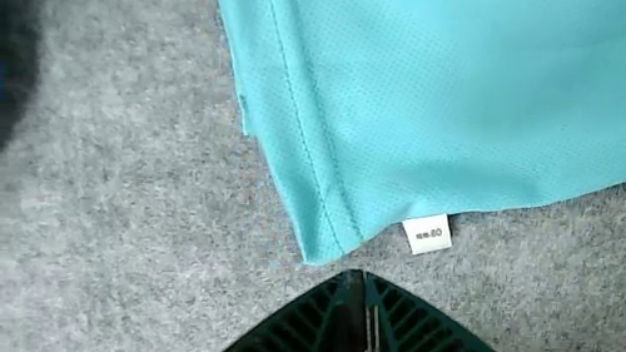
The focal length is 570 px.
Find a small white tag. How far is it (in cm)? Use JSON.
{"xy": [427, 232], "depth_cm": 19.3}
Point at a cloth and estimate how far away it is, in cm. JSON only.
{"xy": [471, 55], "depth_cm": 17.0}
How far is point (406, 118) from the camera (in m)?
0.176
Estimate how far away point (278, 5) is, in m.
0.164
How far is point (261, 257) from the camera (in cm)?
19.6
